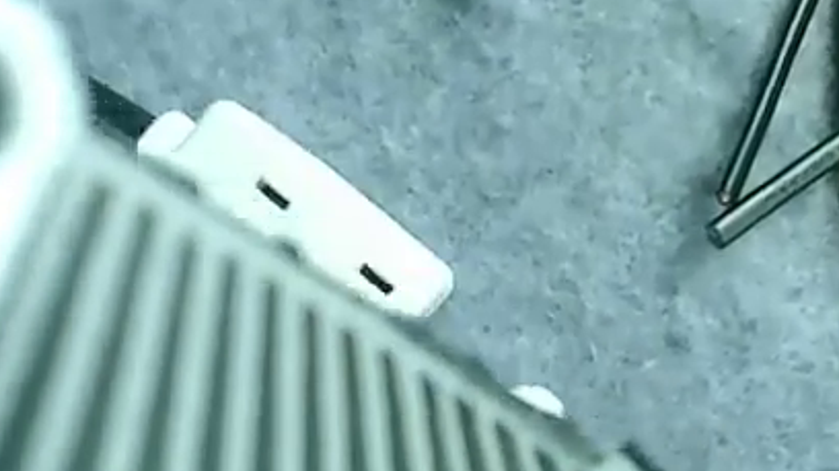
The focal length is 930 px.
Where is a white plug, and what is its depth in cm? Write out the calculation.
Pixel: (241, 161)
Opposite edges: (168, 115), (446, 300)
Apparent span = √((446 − 168)² + (300 − 115)²) = 334 px
True span ≈ 5.6 cm
Distance = focal length × true span ÷ apparent span = 930 × 5.6 ÷ 334 = 15.6 cm
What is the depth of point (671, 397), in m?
0.172
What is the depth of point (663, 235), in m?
0.171
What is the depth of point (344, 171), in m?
0.168
